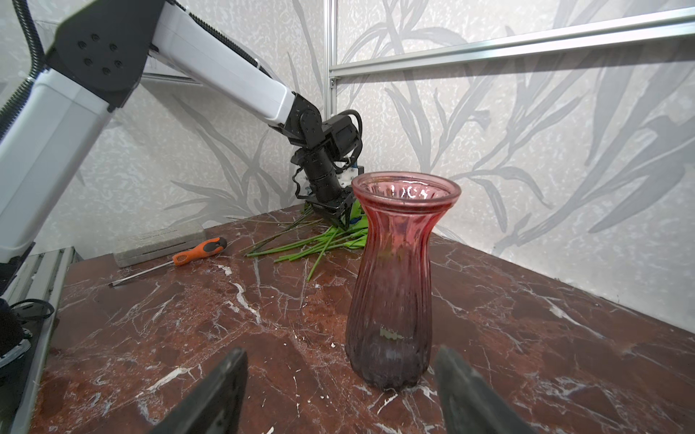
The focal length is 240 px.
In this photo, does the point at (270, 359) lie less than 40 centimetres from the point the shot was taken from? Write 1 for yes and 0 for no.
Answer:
1
